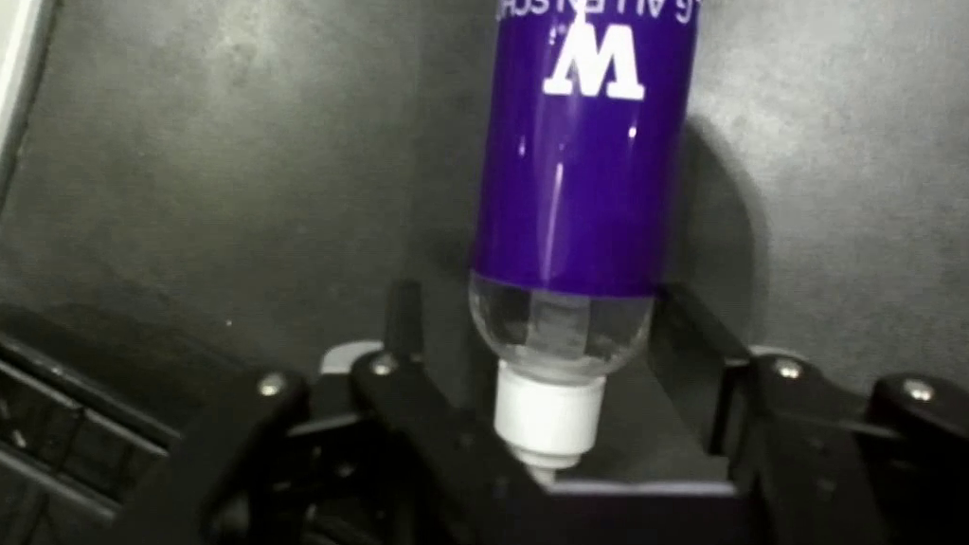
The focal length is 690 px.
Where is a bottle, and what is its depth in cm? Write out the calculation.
Position in the image: (590, 163)
Edge pixels: (484, 165), (670, 187)
Size in pixels = √((670 − 484)² + (187 − 165)²) = 187 px
Physical size ≈ 4.0 cm
Distance from the camera = focal length × physical size / size in pixels = 690 × 4.0 / 187 = 14.8 cm
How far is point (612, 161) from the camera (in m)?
0.143
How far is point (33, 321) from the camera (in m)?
0.228
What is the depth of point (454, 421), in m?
0.099
